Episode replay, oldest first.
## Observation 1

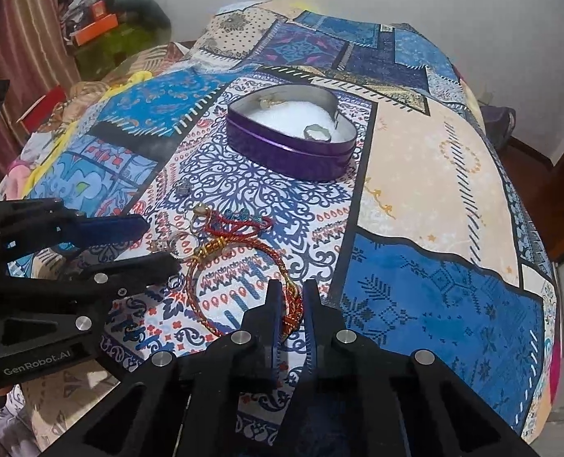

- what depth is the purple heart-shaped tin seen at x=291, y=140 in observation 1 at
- That's 15.8 centimetres.
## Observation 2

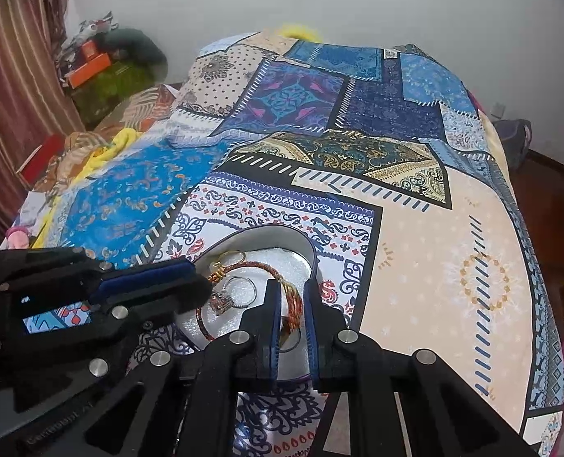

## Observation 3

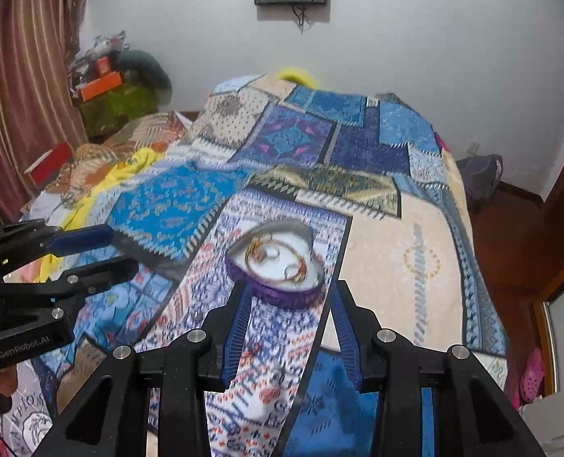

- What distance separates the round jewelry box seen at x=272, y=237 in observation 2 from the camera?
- The depth is 16.8 centimetres.
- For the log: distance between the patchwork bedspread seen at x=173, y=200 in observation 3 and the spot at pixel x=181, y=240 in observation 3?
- Around 8.9 centimetres, point to point.
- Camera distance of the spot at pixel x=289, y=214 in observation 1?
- The spot at pixel x=289, y=214 in observation 1 sits about 15.5 centimetres away.
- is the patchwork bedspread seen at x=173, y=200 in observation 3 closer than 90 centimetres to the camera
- Yes.
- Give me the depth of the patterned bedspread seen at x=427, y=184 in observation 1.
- It's 18.9 centimetres away.
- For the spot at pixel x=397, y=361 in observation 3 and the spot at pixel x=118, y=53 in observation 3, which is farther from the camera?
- That would be the spot at pixel x=118, y=53 in observation 3.
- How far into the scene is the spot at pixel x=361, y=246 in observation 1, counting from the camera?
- Close to 14.4 centimetres.
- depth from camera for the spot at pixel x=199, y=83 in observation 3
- Its depth is about 145.8 centimetres.
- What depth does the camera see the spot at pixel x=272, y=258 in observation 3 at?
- It's roughly 26.3 centimetres from the lens.
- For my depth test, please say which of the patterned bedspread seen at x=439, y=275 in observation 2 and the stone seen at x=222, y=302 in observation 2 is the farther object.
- Farther: the patterned bedspread
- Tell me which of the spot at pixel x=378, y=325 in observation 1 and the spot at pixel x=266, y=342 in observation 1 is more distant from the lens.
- I think the spot at pixel x=378, y=325 in observation 1.
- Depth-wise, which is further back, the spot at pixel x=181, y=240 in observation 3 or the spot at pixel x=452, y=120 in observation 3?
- The spot at pixel x=452, y=120 in observation 3 sits farther back.
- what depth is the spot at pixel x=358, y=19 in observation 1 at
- It's about 98.7 centimetres away.
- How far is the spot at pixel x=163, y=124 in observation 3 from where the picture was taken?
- It's 99.9 centimetres away.
